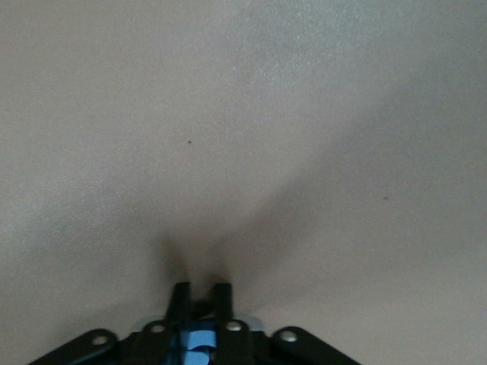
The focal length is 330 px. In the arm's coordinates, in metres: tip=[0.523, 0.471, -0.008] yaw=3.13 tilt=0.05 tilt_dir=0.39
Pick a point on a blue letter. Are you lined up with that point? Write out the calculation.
Blue letter: at (197, 358)
Going straight down, the gripper lands at: (202, 301)
Offset right in the picture ≈ -0.001 m
Offset up in the picture ≈ -0.017 m
Picture right, in the arm's axes = (cos(yaw), sin(yaw)) = (cos(3.13), sin(3.13)) = (-1.000, 0.012)
Picture up, in the arm's axes = (-sin(yaw), cos(yaw)) = (-0.012, -1.000)
Move = offset right * picture right + offset up * picture up = -0.001 * (-1.000, 0.012) + (-0.017) * (-0.012, -1.000) = (0.001, 0.017) m
New position = tip + move = (0.523, 0.471) + (0.001, 0.017) = (0.524, 0.488) m
Distance to move = sqrt(0.001^2 + 0.017^2) = 0.017 m
Lined up (within 0.02 m)? 0.017 < 0.02, so yes
